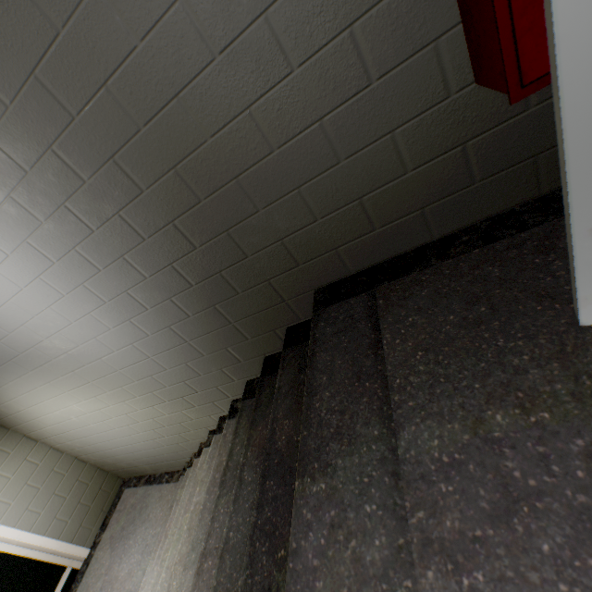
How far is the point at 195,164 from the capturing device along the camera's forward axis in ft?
3.97

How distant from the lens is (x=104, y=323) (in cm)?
196

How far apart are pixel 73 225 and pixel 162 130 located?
2.42ft

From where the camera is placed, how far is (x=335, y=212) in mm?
1280

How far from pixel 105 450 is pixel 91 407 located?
112 centimetres

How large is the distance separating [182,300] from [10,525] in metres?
3.71

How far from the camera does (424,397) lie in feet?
2.81

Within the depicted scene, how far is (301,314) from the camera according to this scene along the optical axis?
67.3 inches

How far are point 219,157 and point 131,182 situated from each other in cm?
43

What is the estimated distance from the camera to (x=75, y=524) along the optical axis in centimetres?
362

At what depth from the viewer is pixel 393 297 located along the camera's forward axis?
3.97 ft

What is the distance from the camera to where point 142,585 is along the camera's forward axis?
2709 mm

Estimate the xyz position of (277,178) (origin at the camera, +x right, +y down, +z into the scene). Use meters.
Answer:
(-0.08, -0.48, 1.21)

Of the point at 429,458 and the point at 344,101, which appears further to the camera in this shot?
the point at 344,101

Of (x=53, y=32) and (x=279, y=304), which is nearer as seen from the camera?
(x=53, y=32)

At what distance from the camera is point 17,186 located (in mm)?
1367

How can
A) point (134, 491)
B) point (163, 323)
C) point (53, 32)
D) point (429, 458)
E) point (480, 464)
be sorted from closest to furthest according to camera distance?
point (480, 464) < point (429, 458) < point (53, 32) < point (163, 323) < point (134, 491)

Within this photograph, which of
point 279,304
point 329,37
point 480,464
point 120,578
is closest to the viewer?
point 480,464

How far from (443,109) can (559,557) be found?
119cm

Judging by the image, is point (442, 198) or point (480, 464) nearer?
point (480, 464)

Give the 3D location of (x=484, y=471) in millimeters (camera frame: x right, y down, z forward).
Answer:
(424, 395, 667)

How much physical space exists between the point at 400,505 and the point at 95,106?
64.0 inches

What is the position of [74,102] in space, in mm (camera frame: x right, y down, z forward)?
(-830, -726, 1109)
